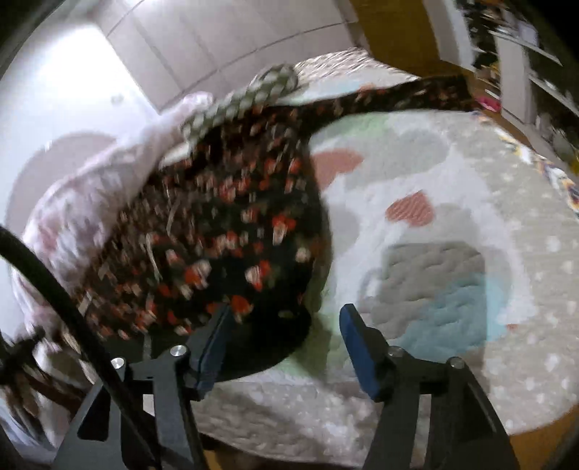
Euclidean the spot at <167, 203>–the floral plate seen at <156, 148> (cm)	not in view
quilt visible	yes
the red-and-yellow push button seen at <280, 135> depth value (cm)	no red-and-yellow push button visible
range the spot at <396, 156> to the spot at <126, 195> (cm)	81.1
